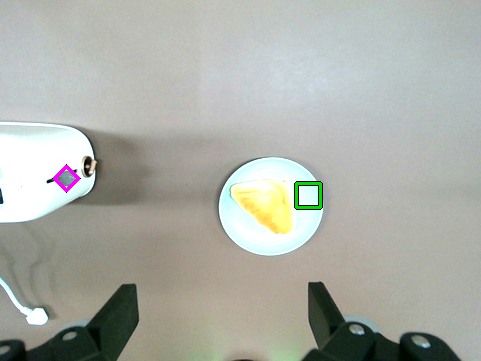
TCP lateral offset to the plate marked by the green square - right by 13.3 centimetres
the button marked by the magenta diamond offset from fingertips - left by 25.9 centimetres, up by 2.1 centimetres and forward by 28.2 centimetres
